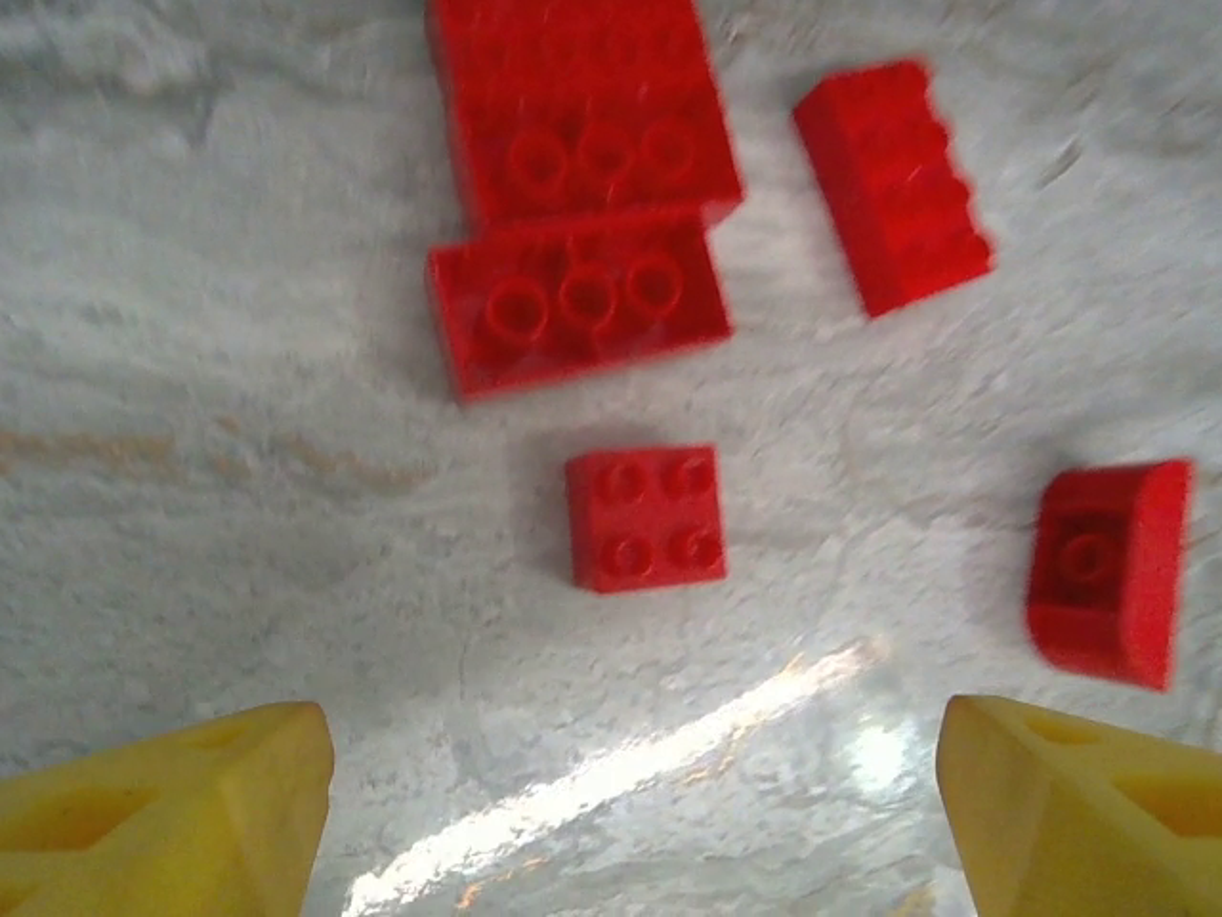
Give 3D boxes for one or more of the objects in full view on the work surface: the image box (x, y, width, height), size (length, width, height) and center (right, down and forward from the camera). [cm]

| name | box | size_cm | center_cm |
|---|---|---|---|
| red toy brick | [565, 445, 162, 149] | [3.3, 3.0, 2.2] | [0.7, 1.4, 17.5] |
| red toy brick | [794, 59, 199, 258] | [6.2, 3.3, 2.0] | [7.6, -7.4, 20.5] |

